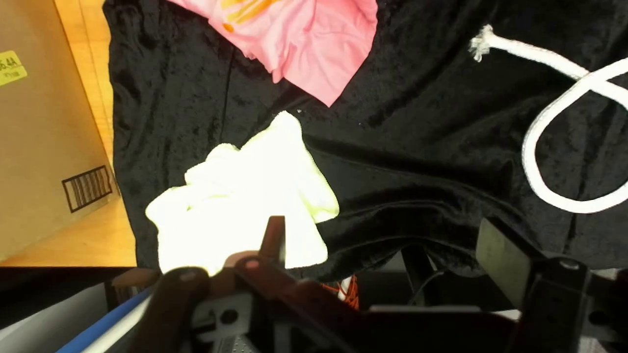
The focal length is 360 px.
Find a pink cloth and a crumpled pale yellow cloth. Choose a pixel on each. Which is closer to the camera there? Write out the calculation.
Pink cloth: pixel (304, 44), depth ≈ 39.1 cm
Crumpled pale yellow cloth: pixel (241, 196), depth ≈ 43.9 cm
Depths: 39.1 < 43.9
Closer to the camera: pink cloth
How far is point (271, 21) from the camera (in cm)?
38.0
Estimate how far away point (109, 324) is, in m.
1.150
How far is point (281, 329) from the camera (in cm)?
9.5
